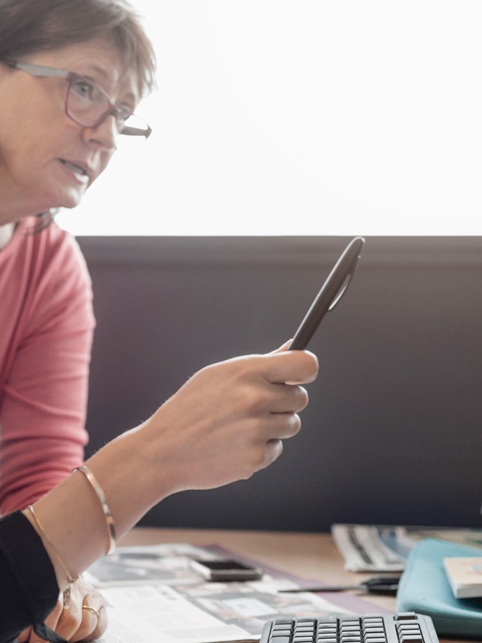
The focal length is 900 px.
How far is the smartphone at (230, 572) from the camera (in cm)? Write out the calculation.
Edges: (195, 571), (260, 570)
Real span across the line of sight ≈ 8.5 cm
Span in the image = sqrt((260 - 195)^2 + (571 - 570)^2) = 65 px
Distance from the camera = focal length * real span / span in the image = 900 * 8.5 / 65 = 117.7 cm
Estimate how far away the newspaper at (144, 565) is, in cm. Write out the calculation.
Edges: (94, 563), (217, 558)
Real span across the line of sight ≈ 16.8 cm
Span in the image = sqrt((217 - 94)^2 + (563 - 558)^2) = 123 px
Distance from the camera = focal length * real span / span in the image = 900 * 16.8 / 123 = 122.9 cm
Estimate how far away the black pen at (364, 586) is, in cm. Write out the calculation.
Edges: (279, 589), (397, 589)
Real span across the line of sight ≈ 14.7 cm
Span in the image = 397 - 279 = 118 px
Distance from the camera = focal length * real span / span in the image = 900 * 14.7 / 118 = 112.1 cm
